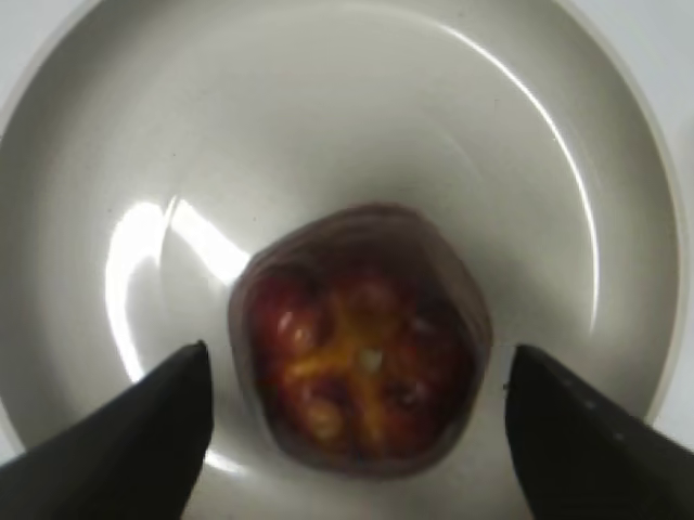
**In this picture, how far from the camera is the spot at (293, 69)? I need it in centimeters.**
Estimated at 18.1 cm.

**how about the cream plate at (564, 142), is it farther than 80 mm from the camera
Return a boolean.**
True

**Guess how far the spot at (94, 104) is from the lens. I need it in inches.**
That's 6.8 in.

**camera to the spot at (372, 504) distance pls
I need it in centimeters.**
It's 18.4 cm away.

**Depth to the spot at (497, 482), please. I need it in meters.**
It's about 0.186 m away.

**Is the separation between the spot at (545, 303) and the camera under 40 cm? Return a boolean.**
True

